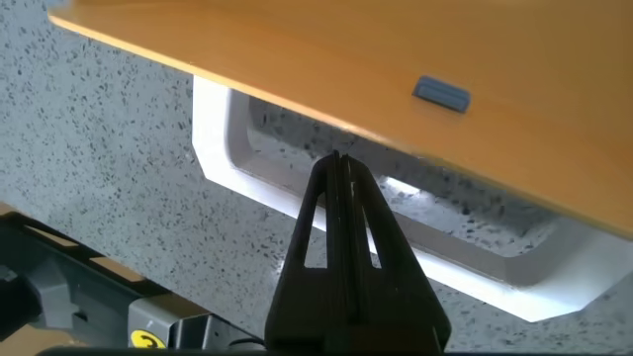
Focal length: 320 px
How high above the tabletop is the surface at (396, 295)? Its height is 0.077 m.
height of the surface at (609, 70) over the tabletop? Its height is 0.000 m.
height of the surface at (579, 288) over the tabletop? It's 0.024 m up.
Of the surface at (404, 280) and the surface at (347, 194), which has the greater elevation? The surface at (404, 280) is higher.
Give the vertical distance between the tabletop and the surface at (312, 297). It's 0.083 m up.
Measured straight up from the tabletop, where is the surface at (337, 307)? Its height is 0.084 m.
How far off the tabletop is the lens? The camera is at 0.131 m.
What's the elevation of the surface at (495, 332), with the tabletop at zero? Its height is 0.000 m.
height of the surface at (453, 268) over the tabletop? It's 0.017 m up.
